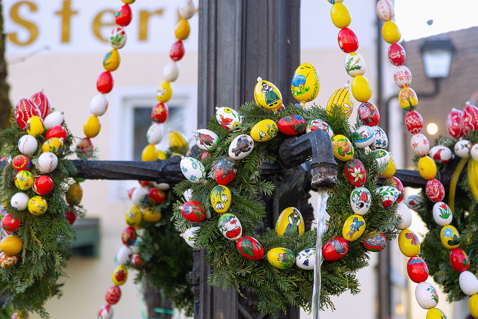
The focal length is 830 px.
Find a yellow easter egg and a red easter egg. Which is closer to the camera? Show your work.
Yellow easter egg: at (305, 82), depth ≈ 185.7 cm
Red easter egg: at (25, 112), depth ≈ 214.2 cm
Comparison: 185.7 < 214.2
Closer to the camera: yellow easter egg
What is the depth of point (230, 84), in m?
2.05
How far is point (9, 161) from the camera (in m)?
2.10
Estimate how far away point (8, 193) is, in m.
2.08
